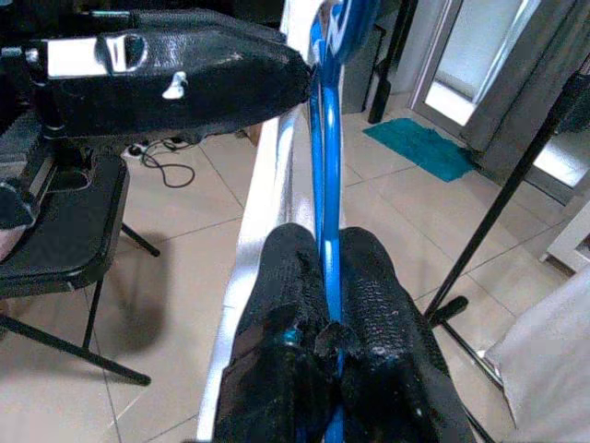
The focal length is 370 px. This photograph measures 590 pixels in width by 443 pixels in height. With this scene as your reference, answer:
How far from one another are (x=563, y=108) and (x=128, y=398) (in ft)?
3.52

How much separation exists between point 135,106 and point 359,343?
71mm

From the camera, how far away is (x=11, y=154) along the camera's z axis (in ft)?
0.27

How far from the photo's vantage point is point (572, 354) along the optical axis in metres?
0.73

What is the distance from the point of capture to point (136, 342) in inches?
36.86

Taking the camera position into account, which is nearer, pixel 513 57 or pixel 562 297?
pixel 562 297

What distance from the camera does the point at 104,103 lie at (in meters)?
0.08

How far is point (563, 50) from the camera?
1184 mm

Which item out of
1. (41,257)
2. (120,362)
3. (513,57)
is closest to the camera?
(41,257)

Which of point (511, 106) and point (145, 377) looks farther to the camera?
point (511, 106)

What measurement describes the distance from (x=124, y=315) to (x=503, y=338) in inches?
38.28

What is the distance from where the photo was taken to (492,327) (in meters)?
1.03

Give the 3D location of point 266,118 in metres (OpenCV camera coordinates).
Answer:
(-0.008, -0.028, 0.103)

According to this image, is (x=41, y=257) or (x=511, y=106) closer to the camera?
(x=41, y=257)

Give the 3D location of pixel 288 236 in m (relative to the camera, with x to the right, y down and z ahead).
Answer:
(-0.002, 0.004, 0.080)

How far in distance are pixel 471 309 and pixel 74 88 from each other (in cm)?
117.6

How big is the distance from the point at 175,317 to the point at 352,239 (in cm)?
99.9

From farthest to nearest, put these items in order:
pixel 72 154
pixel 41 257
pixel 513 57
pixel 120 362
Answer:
pixel 513 57
pixel 120 362
pixel 41 257
pixel 72 154

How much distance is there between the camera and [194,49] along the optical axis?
85mm

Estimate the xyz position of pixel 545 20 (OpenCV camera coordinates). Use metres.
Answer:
(0.829, -0.657, 1.220)

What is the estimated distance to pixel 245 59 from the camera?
0.291 ft

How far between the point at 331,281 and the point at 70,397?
3.355 ft

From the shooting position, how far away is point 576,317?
729 mm
